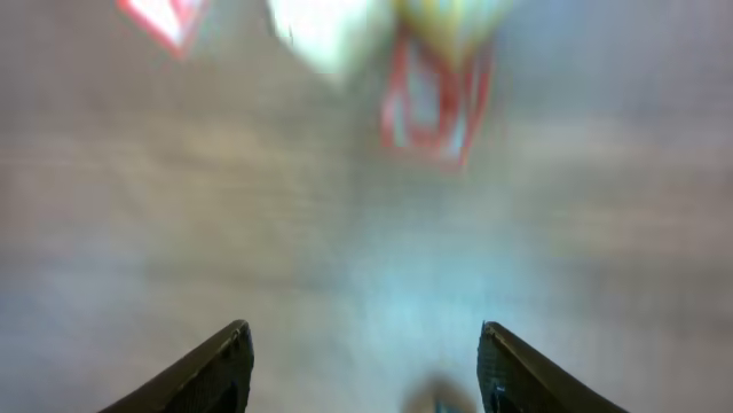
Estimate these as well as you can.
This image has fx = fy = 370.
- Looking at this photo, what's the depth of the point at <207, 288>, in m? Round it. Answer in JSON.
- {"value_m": 0.20}
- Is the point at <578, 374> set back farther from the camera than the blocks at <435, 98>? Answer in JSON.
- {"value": true}
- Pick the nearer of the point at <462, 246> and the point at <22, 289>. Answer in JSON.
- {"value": "point at <462, 246>"}
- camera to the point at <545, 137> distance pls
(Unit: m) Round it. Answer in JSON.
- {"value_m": 0.14}
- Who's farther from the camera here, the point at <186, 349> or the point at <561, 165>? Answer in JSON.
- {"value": "point at <186, 349>"}
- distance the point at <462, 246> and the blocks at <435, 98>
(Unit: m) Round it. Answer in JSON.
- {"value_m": 0.06}
